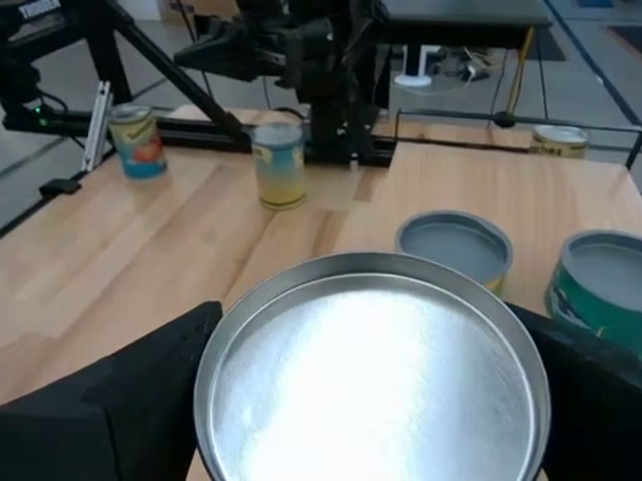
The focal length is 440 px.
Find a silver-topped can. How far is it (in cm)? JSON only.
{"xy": [372, 368], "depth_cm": 9.2}
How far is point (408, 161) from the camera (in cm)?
38.5
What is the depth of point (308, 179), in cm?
64.9
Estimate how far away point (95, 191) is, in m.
0.643
